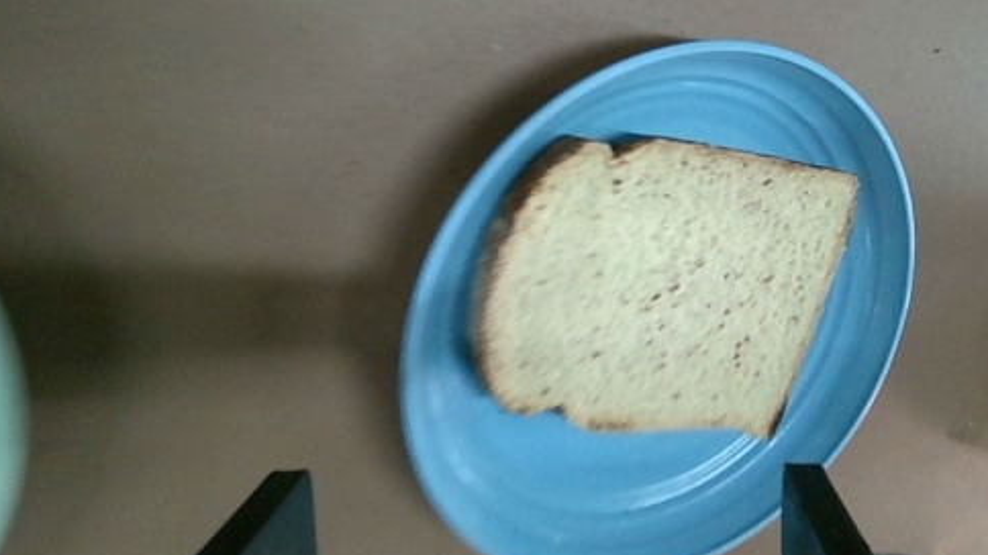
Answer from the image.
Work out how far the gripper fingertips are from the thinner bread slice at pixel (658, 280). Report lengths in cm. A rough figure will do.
11 cm

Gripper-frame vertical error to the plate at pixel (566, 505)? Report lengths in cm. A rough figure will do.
6 cm down

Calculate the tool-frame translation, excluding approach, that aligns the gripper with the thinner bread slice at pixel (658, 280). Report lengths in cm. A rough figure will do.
3 cm to the right / 2 cm up

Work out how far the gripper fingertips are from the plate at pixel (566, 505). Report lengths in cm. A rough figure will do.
13 cm

